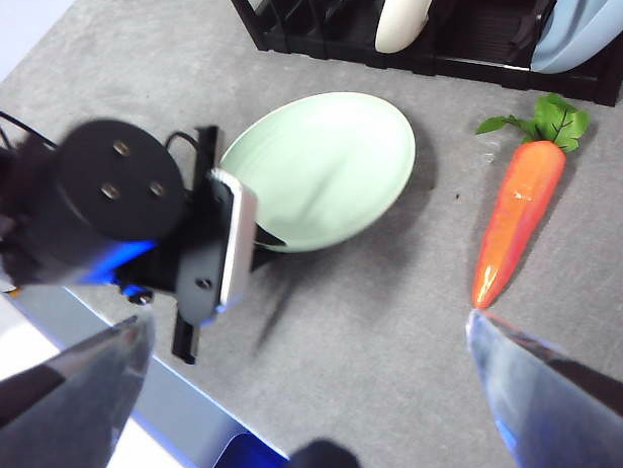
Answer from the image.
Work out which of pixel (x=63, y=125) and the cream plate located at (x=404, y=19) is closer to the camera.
the cream plate located at (x=404, y=19)
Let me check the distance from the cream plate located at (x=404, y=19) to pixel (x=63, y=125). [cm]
49.3 cm
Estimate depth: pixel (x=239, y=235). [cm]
24.2 cm
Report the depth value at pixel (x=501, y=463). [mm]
301 mm
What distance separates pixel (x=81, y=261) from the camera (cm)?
21.5 cm
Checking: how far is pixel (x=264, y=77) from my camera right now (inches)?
21.5 in
